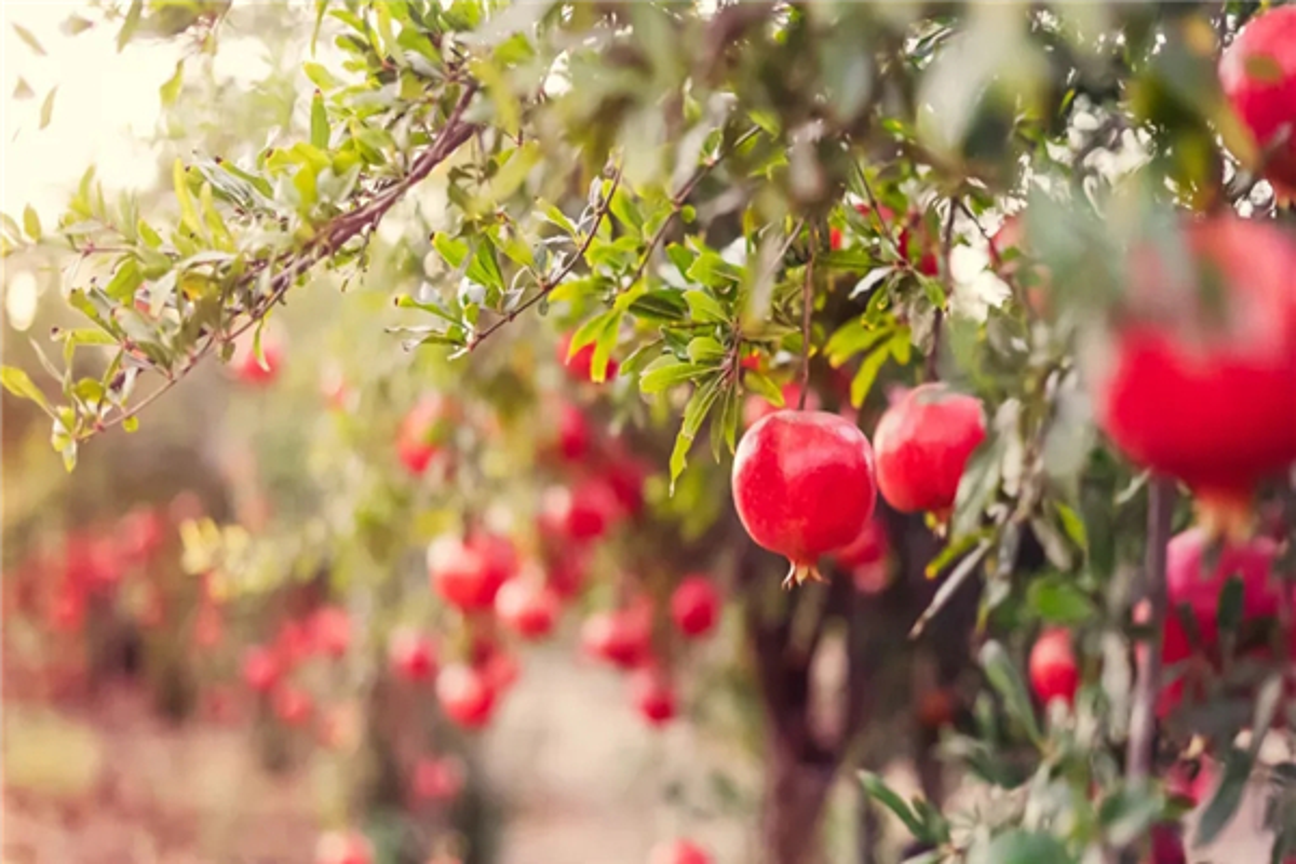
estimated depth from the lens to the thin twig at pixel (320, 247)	106.1 centimetres.
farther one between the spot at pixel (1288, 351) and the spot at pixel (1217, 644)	The spot at pixel (1217, 644).
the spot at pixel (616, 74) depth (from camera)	86.1 centimetres.
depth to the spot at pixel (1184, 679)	139.7 centimetres.
